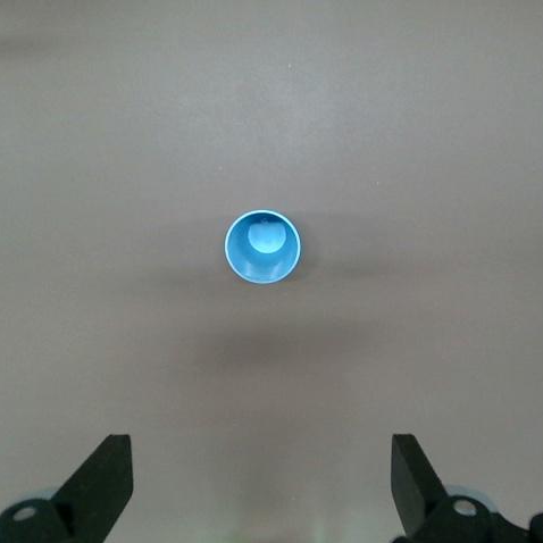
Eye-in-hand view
You're looking through the wrist camera. How would you move to aim straight at the blue cup? Use centimeters. Just the number. Use signs: + is left and up. (+2.6, +7.6)
Robot, how far forward along the tool axis is the blue cup from your fingertips? Use centimeters. Just the number. 40.5
